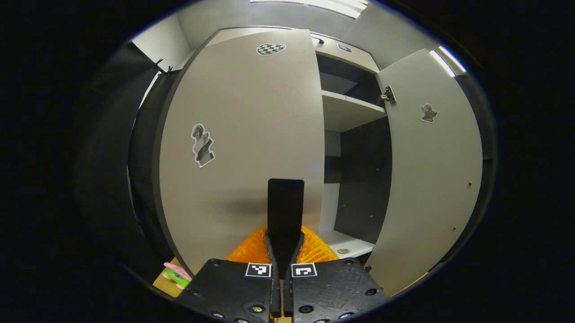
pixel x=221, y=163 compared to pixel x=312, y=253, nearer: Pixel x=312, y=253
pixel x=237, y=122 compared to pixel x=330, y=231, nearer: Pixel x=237, y=122
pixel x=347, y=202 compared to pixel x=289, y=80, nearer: Pixel x=289, y=80
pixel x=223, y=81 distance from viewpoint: 17.0 cm
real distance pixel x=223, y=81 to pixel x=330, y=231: 66.7 cm
